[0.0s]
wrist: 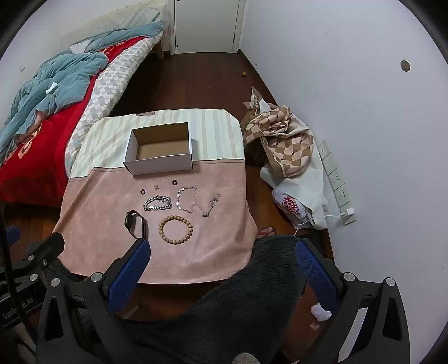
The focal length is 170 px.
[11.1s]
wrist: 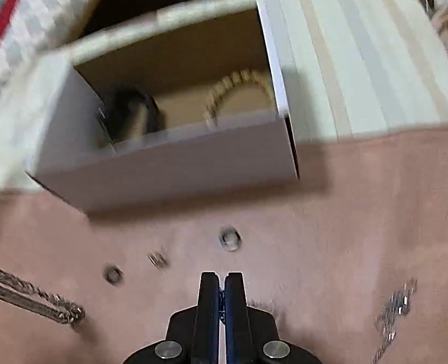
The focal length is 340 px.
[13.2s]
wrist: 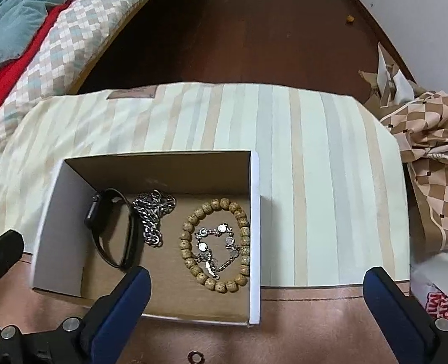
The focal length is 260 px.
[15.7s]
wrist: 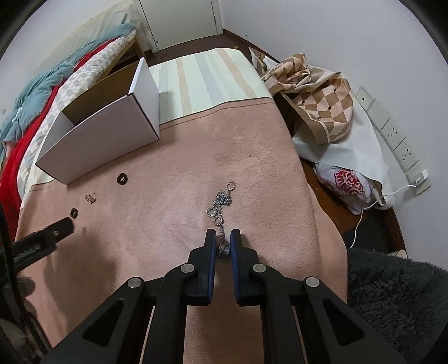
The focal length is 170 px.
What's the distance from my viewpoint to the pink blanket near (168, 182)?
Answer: 15.9 cm
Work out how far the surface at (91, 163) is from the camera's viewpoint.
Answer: 17.3 cm
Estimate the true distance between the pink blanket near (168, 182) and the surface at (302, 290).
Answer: 14.1 cm
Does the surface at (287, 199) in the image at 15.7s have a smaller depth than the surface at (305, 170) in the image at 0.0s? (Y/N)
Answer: Y
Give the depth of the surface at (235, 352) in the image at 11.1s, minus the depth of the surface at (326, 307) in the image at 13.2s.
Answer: -11.1 cm
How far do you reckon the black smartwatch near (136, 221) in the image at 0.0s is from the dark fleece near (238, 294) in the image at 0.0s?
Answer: 29.5 cm
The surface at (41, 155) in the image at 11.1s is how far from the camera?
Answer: 22.2 cm
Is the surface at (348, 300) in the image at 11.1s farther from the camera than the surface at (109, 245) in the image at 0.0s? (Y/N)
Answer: N
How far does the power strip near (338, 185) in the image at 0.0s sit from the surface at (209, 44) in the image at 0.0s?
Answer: 234.2 cm
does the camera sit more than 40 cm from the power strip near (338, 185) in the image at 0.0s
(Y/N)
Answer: Y
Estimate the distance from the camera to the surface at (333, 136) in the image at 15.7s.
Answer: 45.5 cm
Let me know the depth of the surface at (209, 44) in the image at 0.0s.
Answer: 173.4 cm
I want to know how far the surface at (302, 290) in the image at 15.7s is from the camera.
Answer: 5.9 cm
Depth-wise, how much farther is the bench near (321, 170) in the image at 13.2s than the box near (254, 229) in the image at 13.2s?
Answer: 9.1 cm
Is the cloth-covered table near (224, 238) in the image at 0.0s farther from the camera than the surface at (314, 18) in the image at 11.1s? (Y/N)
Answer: Y
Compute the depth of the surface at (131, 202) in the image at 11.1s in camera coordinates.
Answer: 25.2 cm
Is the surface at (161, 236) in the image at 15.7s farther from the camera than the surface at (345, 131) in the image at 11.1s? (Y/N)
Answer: N
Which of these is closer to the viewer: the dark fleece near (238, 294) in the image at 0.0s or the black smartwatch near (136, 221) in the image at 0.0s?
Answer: The dark fleece
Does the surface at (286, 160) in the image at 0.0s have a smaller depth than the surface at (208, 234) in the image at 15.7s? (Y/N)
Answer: N
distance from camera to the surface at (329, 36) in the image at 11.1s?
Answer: 28.6 cm
